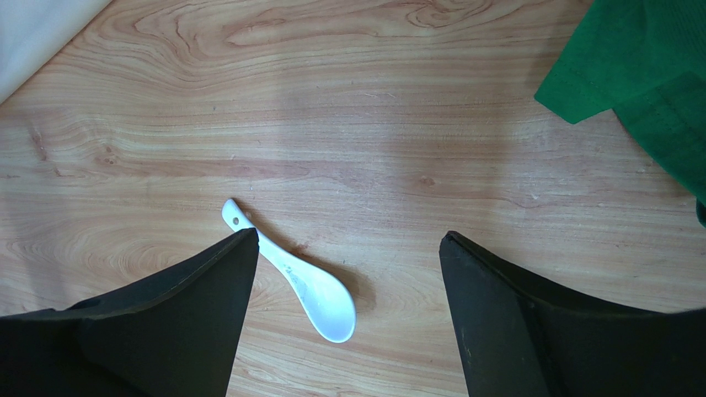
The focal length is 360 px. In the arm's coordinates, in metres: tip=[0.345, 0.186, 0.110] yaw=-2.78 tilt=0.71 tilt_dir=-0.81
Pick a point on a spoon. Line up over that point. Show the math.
Spoon: pixel (303, 281)
Going straight down, the gripper lands at: (394, 191)
Offset right in the image ~ -0.068 m
Offset up in the image ~ -0.073 m
Image right, in the arm's axes = (cos(yaw), sin(yaw)) = (cos(-2.78), sin(-2.78)) = (-0.935, -0.354)
Image up, in the arm's axes = (-sin(yaw), cos(yaw)) = (0.354, -0.935)
Move = offset right * image right + offset up * image up = -0.068 * (-0.935, -0.354) + (-0.073) * (0.354, -0.935) = (0.038, 0.092) m
Target = tip + move = (0.345, 0.186) + (0.038, 0.092) = (0.383, 0.278) m
Length of the move = sqrt(0.038**2 + 0.092**2) = 0.100 m
Lined up already (within 0.02 m)? 0.100 >= 0.02, so no
